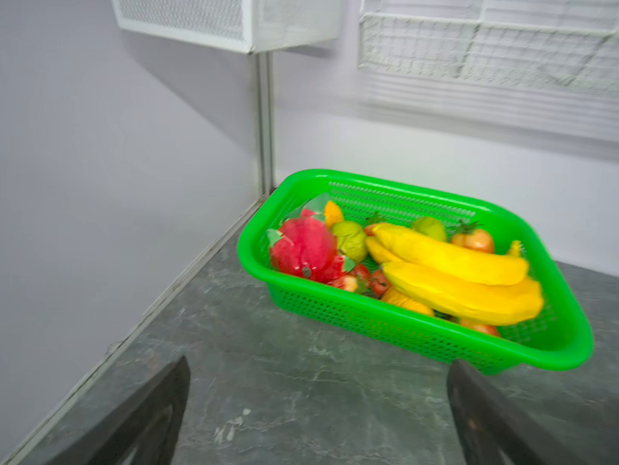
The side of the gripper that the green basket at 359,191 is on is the right.
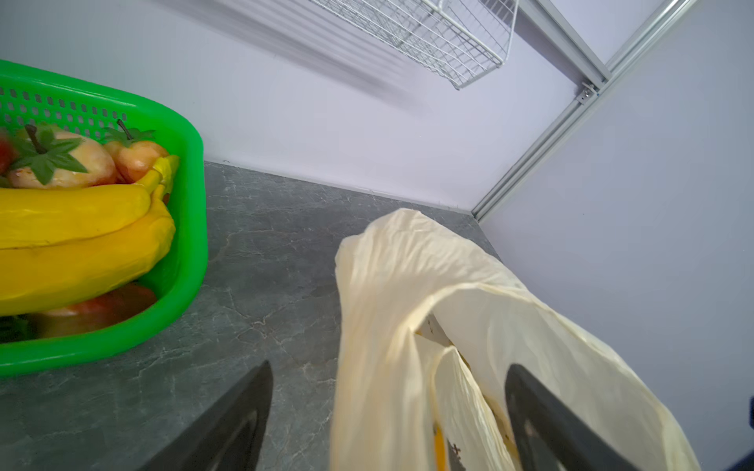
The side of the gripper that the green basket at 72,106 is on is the left.
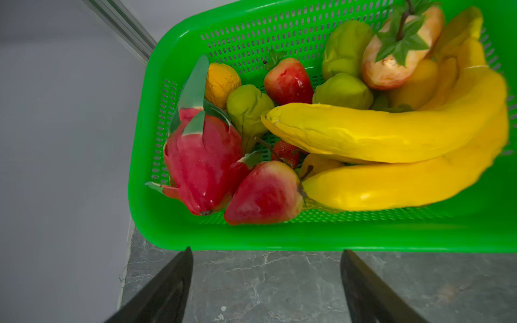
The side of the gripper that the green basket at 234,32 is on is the left.
